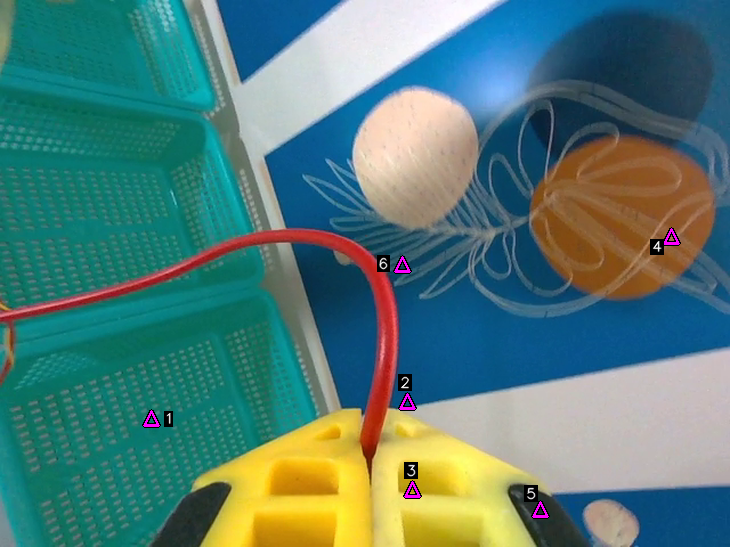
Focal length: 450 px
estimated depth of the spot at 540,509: 58 mm
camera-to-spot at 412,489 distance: 74 mm
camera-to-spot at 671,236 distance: 427 mm
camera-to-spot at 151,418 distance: 552 mm
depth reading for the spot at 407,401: 595 mm
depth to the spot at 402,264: 583 mm
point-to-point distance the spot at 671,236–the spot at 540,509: 464 mm
